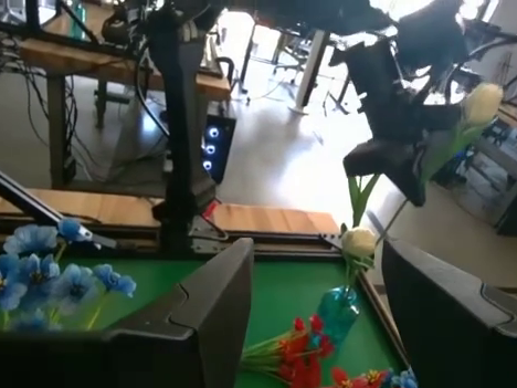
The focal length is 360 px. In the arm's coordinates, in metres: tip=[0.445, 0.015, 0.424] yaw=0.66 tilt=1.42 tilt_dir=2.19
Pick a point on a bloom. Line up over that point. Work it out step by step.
Bloom: at (33, 238)
Spot straight below the gripper: below the image
Gap right in the image ~ -0.174 m
Gap up in the image ~ 0.131 m
Image right, in the arm's axes = (cos(yaw), sin(yaw)) = (cos(0.66), sin(0.66)) = (0.790, 0.613)
Image up, in the arm's axes = (-sin(yaw), cos(yaw)) = (-0.613, 0.790)
Move = gap right * image right + gap up * image up = -0.174 * (0.790, 0.613) + 0.131 * (-0.613, 0.790) = (-0.218, -0.003) m
Goal = tip + move = (0.445, 0.015) + (-0.218, -0.003) = (0.227, 0.012) m
Length of the move = sqrt((-0.218)**2 + (-0.003)**2) = 0.218 m
Already lined up (within 0.02 m)? 0.218 >= 0.02, so no
